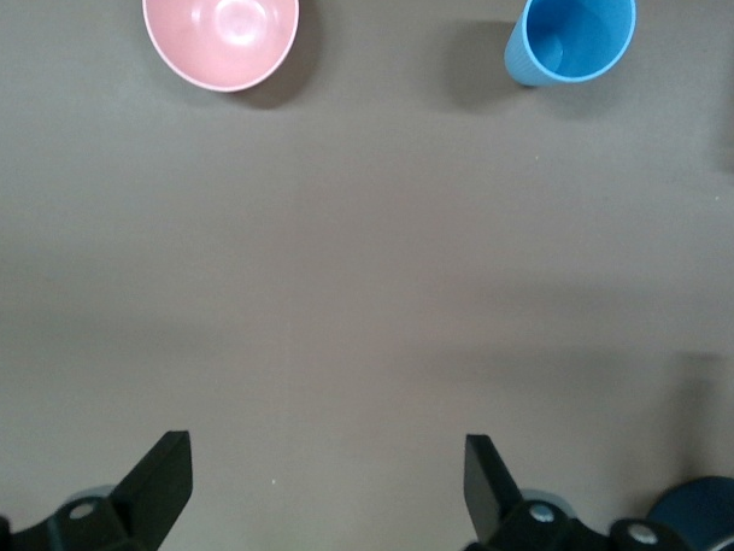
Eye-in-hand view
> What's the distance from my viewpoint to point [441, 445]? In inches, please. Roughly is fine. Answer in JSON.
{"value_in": 21}
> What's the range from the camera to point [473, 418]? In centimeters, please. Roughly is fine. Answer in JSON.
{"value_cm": 54}
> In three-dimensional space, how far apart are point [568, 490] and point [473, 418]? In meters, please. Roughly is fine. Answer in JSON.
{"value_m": 0.15}
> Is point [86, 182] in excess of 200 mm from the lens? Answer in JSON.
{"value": true}
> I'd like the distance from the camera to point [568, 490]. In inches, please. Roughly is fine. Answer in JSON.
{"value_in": 22}
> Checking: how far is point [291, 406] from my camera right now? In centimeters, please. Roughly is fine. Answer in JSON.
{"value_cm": 54}
